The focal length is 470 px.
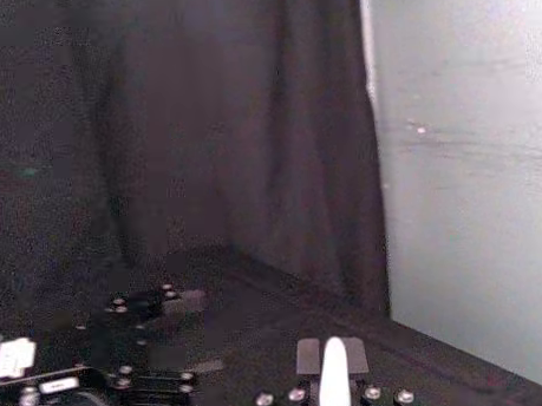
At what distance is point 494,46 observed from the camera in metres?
0.666

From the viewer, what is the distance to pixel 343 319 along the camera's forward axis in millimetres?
582

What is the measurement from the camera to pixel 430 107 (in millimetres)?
783

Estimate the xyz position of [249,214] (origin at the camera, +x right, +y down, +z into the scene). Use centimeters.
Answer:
(-4.0, 2.1, 90.2)

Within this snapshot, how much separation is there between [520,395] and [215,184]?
1.974 feet

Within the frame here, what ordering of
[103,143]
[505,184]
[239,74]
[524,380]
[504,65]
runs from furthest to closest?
[239,74]
[103,143]
[505,184]
[504,65]
[524,380]

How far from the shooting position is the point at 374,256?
35.79 inches

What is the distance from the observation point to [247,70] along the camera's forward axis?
0.821 meters

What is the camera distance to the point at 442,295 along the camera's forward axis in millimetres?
866

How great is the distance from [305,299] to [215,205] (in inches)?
12.14

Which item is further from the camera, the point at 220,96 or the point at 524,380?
the point at 220,96

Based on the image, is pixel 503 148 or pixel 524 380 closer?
pixel 524 380

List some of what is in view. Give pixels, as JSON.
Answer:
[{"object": "handle", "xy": [333, 391]}]

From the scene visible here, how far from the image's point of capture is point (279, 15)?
2.662ft

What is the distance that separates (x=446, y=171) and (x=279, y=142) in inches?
12.12

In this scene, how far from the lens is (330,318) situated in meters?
0.589

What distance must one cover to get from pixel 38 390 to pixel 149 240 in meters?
0.517

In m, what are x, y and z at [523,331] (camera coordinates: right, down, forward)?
(0.416, 0.212, 0.750)
